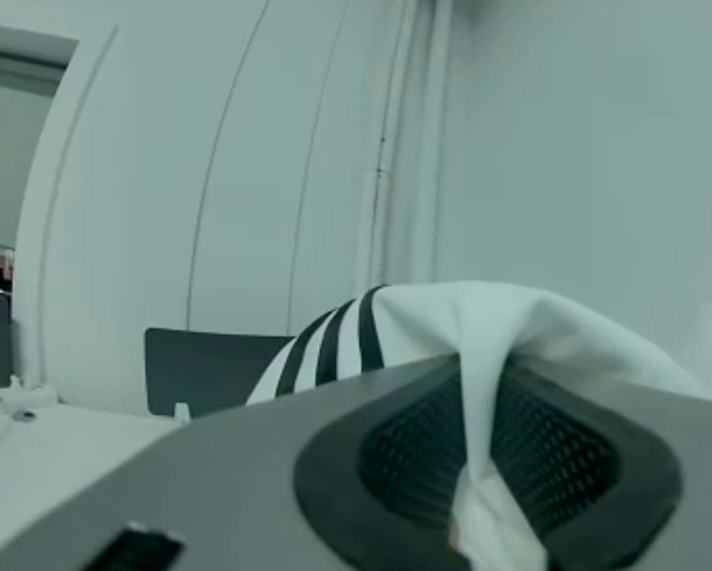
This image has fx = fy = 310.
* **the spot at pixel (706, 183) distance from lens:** 38.7 cm
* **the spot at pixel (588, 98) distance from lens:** 66.5 cm
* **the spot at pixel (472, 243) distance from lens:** 123.3 cm
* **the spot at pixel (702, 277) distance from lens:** 43.2 cm
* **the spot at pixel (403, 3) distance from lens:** 100.2 cm
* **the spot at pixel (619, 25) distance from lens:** 50.3 cm
